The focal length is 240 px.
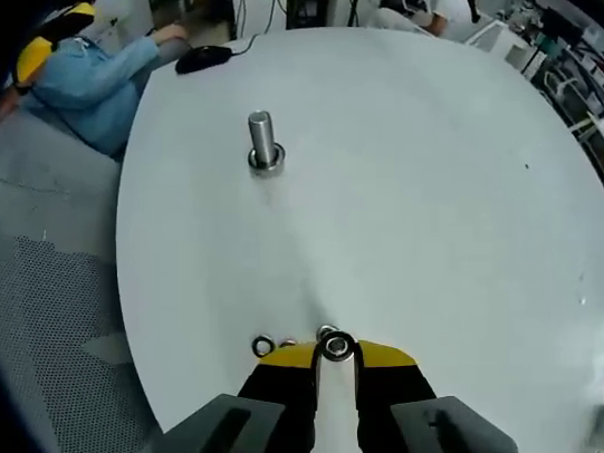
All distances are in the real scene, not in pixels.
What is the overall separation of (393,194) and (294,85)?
21.6 centimetres

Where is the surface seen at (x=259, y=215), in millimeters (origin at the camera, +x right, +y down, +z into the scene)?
(-39, -10, 215)

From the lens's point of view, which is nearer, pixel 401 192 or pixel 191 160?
pixel 401 192

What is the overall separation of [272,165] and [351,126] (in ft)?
0.373

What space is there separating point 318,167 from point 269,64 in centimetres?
24.8

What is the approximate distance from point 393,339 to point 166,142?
1.118 ft

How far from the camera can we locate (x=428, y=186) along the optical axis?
0.227m

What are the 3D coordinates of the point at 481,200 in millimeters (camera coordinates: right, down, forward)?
(213, -35, 222)

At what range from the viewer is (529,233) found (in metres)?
0.204

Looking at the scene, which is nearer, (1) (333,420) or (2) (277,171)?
(1) (333,420)

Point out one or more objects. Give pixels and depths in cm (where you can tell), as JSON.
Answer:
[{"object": "short threaded stud", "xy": [261, 136], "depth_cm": 18.8}, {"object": "small washer", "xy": [337, 347], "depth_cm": 11.4}, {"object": "loose washer", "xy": [262, 346], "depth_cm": 16.9}, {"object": "mesh chair", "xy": [46, 308]}, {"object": "white table", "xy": [425, 196], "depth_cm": 22.2}, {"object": "black mouse", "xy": [204, 57], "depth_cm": 32.3}]

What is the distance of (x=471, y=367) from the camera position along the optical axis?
15.0 centimetres

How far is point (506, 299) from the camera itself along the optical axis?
0.174 meters

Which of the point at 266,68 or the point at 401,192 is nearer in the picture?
the point at 401,192

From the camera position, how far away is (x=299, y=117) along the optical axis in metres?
0.267

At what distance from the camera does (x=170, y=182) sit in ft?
0.769

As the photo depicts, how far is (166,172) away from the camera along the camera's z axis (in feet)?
0.790

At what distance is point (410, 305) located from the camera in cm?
17.9
